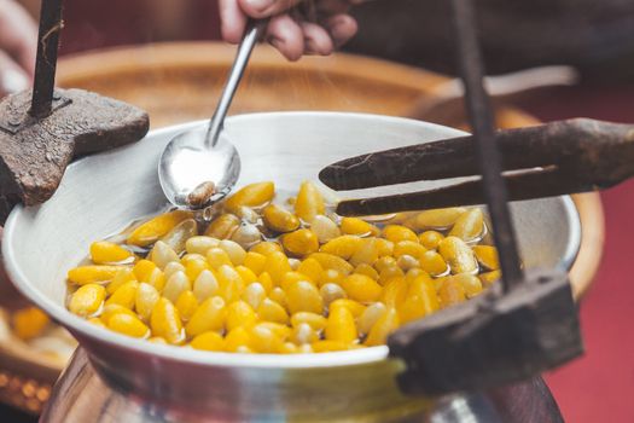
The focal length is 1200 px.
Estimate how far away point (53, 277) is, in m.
0.613
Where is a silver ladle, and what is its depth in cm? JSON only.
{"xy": [207, 145], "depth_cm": 67.9}
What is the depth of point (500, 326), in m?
0.475
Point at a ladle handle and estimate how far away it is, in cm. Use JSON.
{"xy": [234, 80], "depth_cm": 69.2}
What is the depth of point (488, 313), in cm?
47.7
